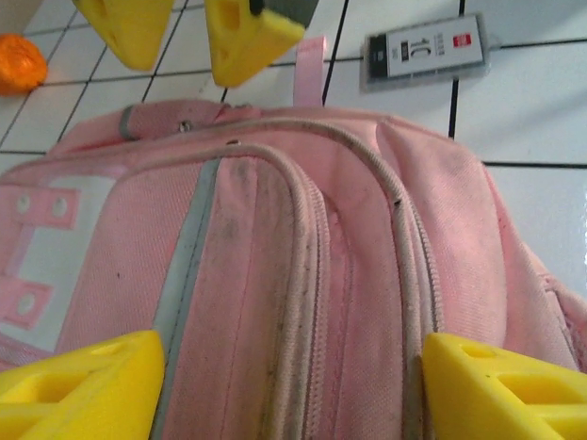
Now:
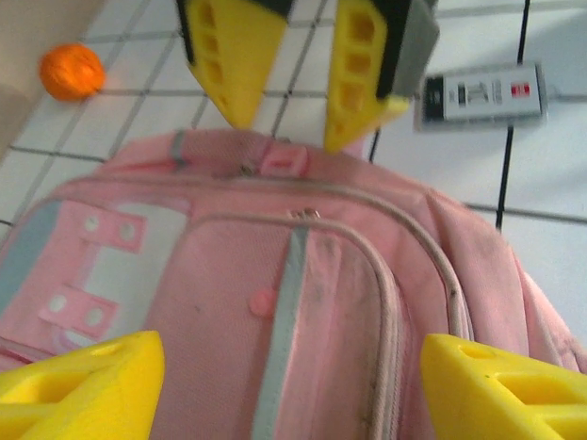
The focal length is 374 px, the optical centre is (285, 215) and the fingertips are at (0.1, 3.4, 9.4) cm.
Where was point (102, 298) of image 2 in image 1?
[35, 282]
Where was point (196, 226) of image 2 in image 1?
[118, 185]
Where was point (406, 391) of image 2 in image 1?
[346, 340]
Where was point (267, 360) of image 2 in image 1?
[176, 317]
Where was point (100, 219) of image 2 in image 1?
[32, 198]
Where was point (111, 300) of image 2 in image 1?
[44, 282]
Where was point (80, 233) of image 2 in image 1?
[13, 216]
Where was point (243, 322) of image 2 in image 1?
[158, 279]
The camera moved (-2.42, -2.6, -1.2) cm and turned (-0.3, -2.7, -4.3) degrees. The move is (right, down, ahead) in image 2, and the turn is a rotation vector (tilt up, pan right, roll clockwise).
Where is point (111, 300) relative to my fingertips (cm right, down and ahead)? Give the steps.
Match in image 1: (44, 282)
Lens distortion: small
Corrected for the turn = (44, 282) rotated by (0.3, 2.7, 4.3) degrees = (64, 261)
Shift in x = 64 - 111 = -47 px
Pixels from centre = 64 - 285 = -221 px
Depth = (focal length * move right - pixels from centre * move ahead) / shift = (374 * (-2.42) - (-221) * (-1.2)) / (-47) = (-905.08 - 265.2) / (-47) = -1170.28 / (-47) = 24.9 cm
Right of the camera = (x - centre x) * depth / focal length = (111 - 285) * 24.9 / 374 = -11.6 cm
Down from the camera = (y - centre y) * depth / focal length = (300 - 215) * 24.9 / 374 = 5.7 cm
From the fingertips = (right, down, depth) - fingertips = (-11.6, 5.7, 24.9) - (0.1, 3.4, 9.4) = (-11.7, 2.3, 15.5) cm
Between the fingers? no
